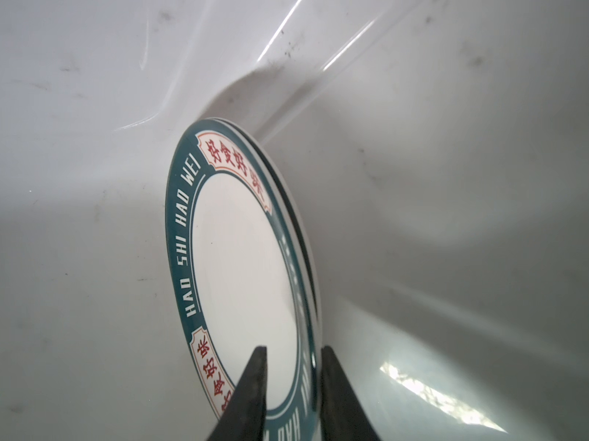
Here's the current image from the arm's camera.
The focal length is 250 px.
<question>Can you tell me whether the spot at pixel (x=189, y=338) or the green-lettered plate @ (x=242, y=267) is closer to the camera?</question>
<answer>the green-lettered plate @ (x=242, y=267)</answer>
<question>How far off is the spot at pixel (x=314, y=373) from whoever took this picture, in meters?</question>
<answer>0.084 m</answer>
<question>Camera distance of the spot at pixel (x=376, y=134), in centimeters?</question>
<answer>8.8 cm</answer>
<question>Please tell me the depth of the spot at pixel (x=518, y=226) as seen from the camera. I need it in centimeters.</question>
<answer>6.4 cm</answer>
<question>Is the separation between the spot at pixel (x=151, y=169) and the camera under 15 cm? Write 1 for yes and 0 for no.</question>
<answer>0</answer>
